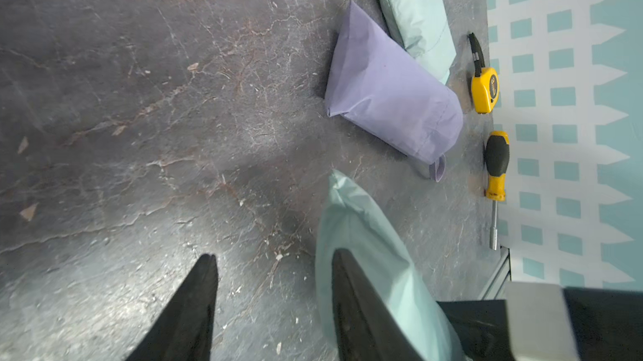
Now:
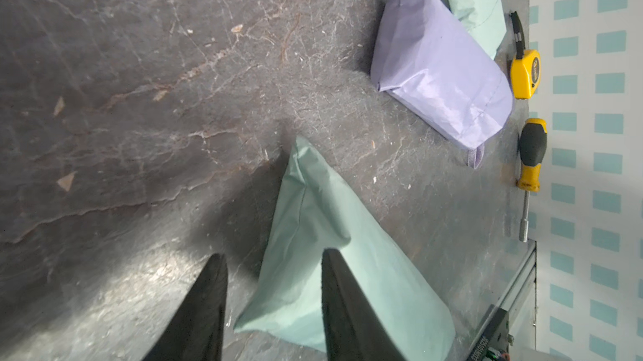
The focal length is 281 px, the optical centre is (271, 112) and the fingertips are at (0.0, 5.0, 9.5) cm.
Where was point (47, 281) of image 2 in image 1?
[9, 305]
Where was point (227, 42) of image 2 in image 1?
[183, 79]
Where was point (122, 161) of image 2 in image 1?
[82, 191]
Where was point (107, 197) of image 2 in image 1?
[67, 225]
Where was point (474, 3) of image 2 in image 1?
[421, 31]
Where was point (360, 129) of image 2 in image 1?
[318, 150]
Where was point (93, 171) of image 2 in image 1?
[54, 202]
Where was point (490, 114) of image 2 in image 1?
[442, 131]
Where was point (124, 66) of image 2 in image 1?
[84, 106]
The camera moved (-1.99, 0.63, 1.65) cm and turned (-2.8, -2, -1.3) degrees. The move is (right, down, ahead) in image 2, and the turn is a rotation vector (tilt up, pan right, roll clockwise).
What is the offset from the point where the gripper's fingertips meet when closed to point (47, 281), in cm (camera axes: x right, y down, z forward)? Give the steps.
Match in image 1: (9, 305)
Lens distortion: small
With the camera's turn undone = (9, 305) rotated by (2.8, 2, 1.3) degrees = (30, 275)
Parallax in x = 30 − 47 = -17 px
Pixels from centre = 30 − 271 = -241 px
Depth = (focal length × move right − pixels from centre × move ahead) ÷ parallax = (281 × (-1.99) − (-241) × 1.65) ÷ (-17) = (-559.19 − (-397.65)) ÷ (-17) = -161.54 ÷ (-17) = 9.5 cm
Right of the camera ≈ -7.6 cm
Down from the camera ≈ 5.4 cm
From the fingertips = (right, down, depth) − fingertips = (-7.6, 5.4, 9.5) − (0.0, 5.0, 9.5) = (-7.6, 0.4, 0.0) cm
Between the fingers? no
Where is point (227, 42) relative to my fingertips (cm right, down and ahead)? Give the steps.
Match in image 1: (183, 79)
Lens distortion: small
With the camera's turn undone = (183, 79) rotated by (2.8, 2, 1.3) degrees = (194, 64)
Parallax in x = 194 − 227 = -33 px
Pixels from centre = 194 − 271 = -77 px
Depth = (focal length × move right − pixels from centre × move ahead) ÷ parallax = (281 × (-1.99) − (-77) × 1.65) ÷ (-33) = (-559.19 − (-127.05)) ÷ (-33) = -432.14 ÷ (-33) = 13.1 cm
Right of the camera ≈ -2.1 cm
Down from the camera ≈ -3.1 cm
From the fingertips = (right, down, depth) − fingertips = (-2.1, -3.1, 13.1) − (0.0, 5.0, 9.5) = (-2.1, -8.1, 3.6) cm
Between the fingers? no
